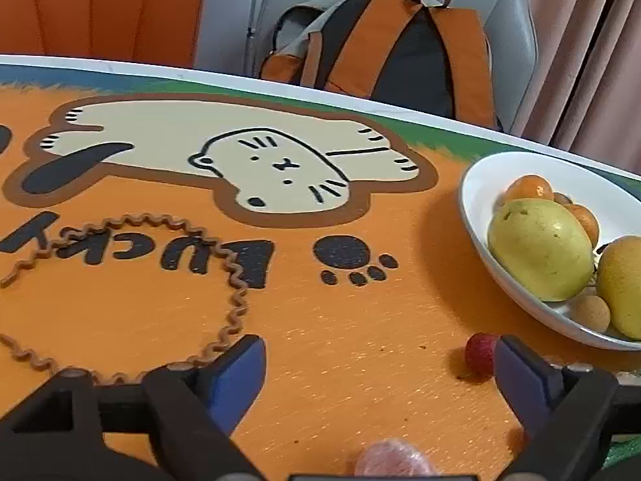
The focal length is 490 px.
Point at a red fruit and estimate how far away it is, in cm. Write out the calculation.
Pixel: (479, 347)
Endpoints: (476, 374), (483, 332)
Size in the image = sqrt((483 - 476)**2 + (374 - 332)**2) = 43 px
Real size ~ 2.3 cm
Distance from the camera = focal length * real size / size in the image = 490 * 2.3 / 43 = 26.2 cm
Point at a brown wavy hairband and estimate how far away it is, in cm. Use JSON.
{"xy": [42, 363], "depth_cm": 19.0}
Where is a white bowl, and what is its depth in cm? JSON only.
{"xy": [618, 211], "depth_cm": 39.3}
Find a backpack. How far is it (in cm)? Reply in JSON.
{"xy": [381, 45], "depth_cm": 70.3}
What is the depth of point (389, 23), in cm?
71.9
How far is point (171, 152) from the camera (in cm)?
35.3
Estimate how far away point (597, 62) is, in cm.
150.5
